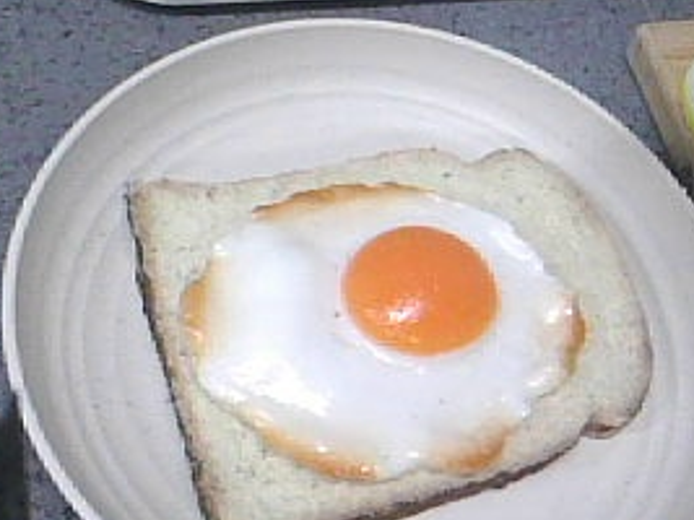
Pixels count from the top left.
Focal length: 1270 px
Prompt: Say the depth of the spot at pixel <289, 211>. Report lengths in cm.
Response: 34.9cm

Prompt: How far is the spot at pixel <245, 365> from me, looking through this camera, in cm?
Response: 32.0cm

Prompt: Looking at this photo, is the spot at pixel <339, 74> or the spot at pixel <456, 334> farther from where the picture was taken?
Response: the spot at pixel <339, 74>

Prompt: What's the length of the vector from the spot at pixel <456, 334> to the spot at pixel <245, 365>, in cm?
Response: 5.6cm

